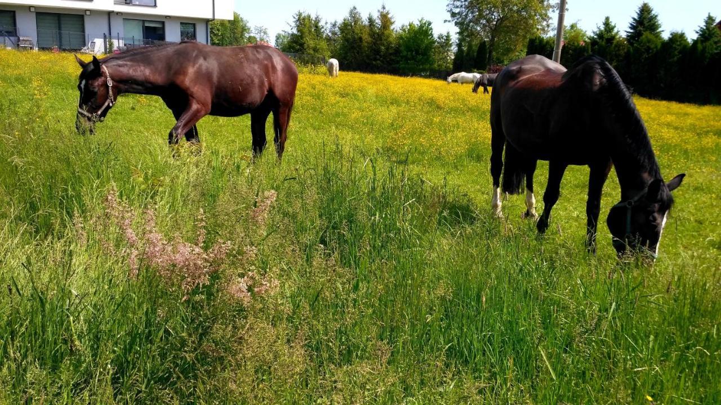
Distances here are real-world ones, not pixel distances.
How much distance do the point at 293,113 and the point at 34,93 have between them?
6.57 m

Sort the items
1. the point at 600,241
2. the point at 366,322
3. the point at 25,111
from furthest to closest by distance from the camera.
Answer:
the point at 25,111 → the point at 600,241 → the point at 366,322

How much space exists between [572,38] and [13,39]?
1757 inches

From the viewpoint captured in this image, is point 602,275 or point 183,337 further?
point 602,275

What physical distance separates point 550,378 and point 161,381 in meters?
2.02

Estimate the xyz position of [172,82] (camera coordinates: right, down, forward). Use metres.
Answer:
(-2.50, -1.59, 7.43)

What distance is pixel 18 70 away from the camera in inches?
663

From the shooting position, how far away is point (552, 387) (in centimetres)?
292

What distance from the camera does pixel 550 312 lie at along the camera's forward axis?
11.6 feet

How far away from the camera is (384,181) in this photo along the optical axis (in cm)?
529

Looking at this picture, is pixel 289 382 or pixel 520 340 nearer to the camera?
pixel 289 382

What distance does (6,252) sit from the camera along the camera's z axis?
11.4 feet

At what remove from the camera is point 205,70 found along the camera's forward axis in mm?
7770

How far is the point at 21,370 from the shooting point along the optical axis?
2.43m

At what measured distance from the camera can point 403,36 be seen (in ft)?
221

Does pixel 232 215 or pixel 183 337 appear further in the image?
pixel 232 215

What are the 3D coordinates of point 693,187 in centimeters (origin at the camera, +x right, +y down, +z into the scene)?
(590, -26, 992)

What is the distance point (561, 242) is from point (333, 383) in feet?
8.49

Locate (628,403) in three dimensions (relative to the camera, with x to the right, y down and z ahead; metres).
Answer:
(1.32, 0.99, 2.75)

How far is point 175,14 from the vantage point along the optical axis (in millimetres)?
46531

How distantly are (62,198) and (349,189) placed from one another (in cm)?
253

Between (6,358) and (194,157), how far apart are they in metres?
3.58

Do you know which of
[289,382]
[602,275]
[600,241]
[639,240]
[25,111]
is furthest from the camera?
[25,111]
